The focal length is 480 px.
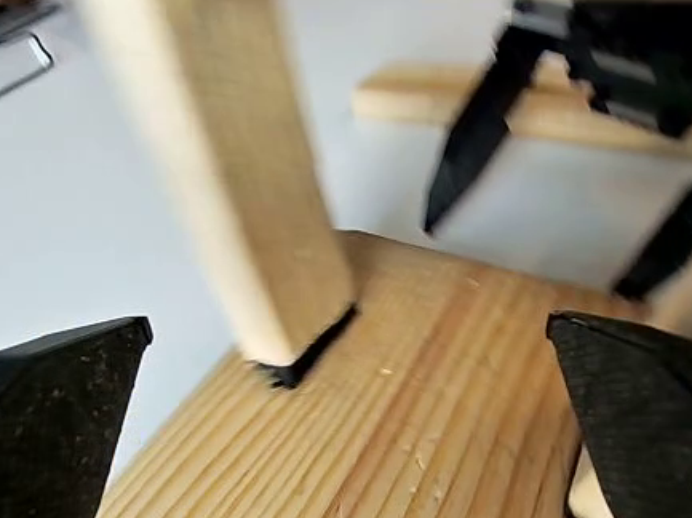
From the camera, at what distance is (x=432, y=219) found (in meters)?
0.214

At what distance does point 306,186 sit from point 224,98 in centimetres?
3.8

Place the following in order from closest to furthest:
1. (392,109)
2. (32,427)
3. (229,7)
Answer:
1. (32,427)
2. (229,7)
3. (392,109)

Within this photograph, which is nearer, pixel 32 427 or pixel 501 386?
pixel 32 427

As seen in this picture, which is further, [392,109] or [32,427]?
[392,109]

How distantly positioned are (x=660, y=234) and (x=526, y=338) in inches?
2.56

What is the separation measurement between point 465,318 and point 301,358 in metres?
0.060

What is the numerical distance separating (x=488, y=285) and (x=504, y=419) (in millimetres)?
57

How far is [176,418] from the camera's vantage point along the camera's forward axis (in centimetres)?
15.7

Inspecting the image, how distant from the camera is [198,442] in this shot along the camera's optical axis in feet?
0.488

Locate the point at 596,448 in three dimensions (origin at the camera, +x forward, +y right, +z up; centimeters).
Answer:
(8.1, 4.2, -3.2)

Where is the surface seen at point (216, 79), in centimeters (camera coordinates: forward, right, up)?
(11.6, -3.0, 4.2)

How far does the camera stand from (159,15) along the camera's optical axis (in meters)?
0.102

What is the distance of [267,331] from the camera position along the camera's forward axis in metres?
0.151

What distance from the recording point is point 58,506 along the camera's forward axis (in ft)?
0.215

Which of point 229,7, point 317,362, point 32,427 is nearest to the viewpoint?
point 32,427

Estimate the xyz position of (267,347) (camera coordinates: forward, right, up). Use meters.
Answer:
(0.156, -0.026, -0.029)

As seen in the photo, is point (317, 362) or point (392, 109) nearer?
point (317, 362)

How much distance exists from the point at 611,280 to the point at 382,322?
9.5cm

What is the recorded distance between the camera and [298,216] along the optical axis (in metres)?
0.148

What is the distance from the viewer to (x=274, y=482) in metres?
0.136

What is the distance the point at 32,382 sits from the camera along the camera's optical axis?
63 millimetres

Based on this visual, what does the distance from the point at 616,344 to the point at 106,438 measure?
0.085 meters
